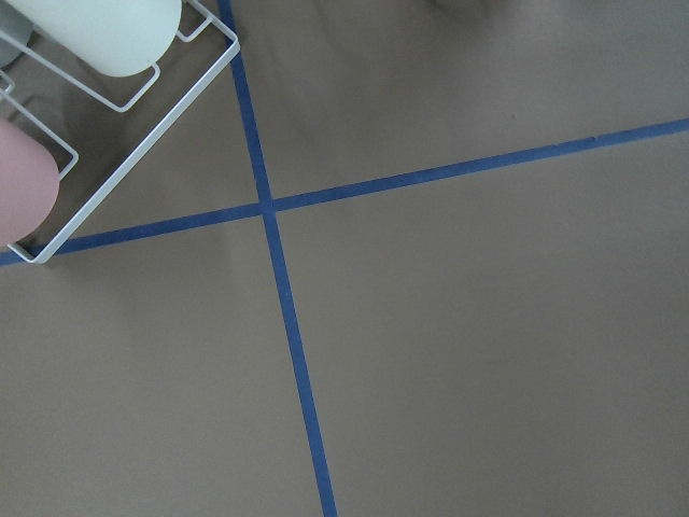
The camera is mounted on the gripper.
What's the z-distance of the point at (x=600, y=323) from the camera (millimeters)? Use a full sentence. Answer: The camera sees the point at (x=600, y=323) at a depth of 389 millimetres.
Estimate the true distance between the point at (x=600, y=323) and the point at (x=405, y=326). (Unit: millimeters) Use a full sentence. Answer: The direct distance between the point at (x=600, y=323) and the point at (x=405, y=326) works out to 153 millimetres.
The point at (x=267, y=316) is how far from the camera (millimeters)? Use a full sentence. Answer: Seen from the camera, the point at (x=267, y=316) lies at a depth of 375 millimetres.
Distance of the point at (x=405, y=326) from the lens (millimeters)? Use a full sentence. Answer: The point at (x=405, y=326) has a depth from the camera of 381 millimetres.
